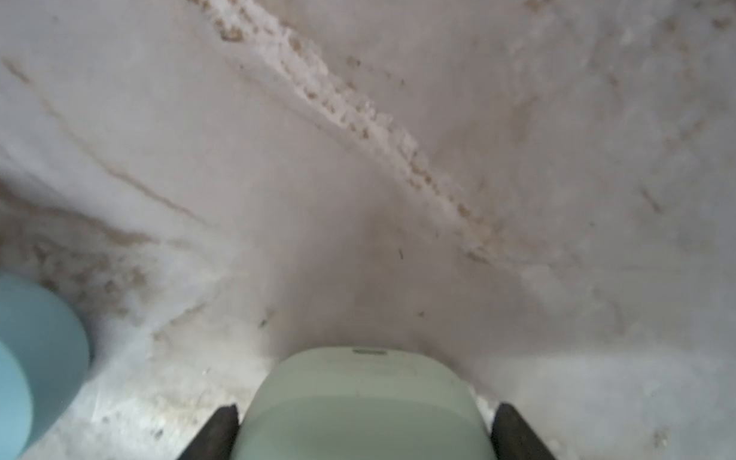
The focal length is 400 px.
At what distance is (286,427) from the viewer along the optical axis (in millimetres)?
87

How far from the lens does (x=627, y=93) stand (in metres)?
0.097

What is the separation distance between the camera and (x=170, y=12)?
3.68 inches

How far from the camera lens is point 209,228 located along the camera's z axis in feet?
0.347

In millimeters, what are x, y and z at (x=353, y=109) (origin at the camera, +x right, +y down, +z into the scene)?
(-4, -29, 98)

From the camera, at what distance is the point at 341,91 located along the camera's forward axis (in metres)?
0.097

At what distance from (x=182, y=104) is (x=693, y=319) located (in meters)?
0.145

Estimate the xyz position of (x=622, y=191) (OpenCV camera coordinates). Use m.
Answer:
(0.065, -0.009, 0.103)

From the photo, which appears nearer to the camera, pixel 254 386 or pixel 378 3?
pixel 378 3

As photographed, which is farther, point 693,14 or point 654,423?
point 654,423

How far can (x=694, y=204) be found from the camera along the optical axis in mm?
103

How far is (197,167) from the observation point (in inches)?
4.02

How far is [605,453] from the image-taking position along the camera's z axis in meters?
0.120

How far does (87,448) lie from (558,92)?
16.0cm

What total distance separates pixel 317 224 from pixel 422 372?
0.140ft

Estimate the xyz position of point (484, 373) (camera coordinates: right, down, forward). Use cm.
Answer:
(3.2, 3.7, 11.5)

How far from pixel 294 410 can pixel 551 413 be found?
0.244 ft

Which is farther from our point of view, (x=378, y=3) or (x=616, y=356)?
(x=616, y=356)

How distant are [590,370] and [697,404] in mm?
32

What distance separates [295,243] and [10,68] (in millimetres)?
82

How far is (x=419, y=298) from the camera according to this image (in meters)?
0.110
